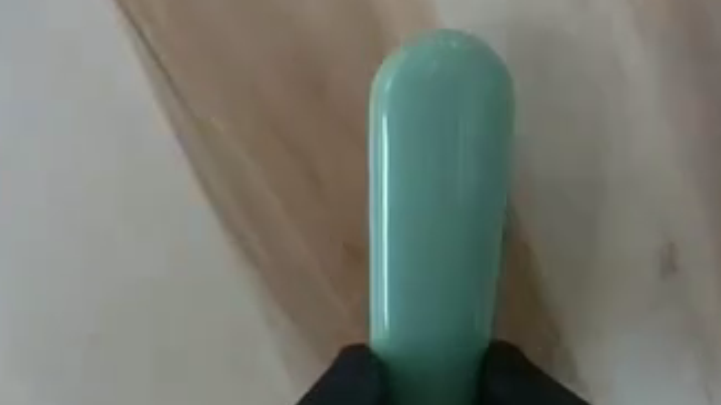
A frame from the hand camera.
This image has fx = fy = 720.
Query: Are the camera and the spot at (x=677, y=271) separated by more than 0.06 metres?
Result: Yes.
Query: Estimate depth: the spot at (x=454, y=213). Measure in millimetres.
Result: About 94 millimetres.
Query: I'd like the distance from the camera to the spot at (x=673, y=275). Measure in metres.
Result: About 0.112 metres.
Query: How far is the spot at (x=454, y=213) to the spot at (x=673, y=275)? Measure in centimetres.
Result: About 4.2 centimetres.
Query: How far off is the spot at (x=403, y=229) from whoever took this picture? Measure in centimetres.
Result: About 9.5 centimetres.
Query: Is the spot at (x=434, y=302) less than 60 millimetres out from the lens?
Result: No.
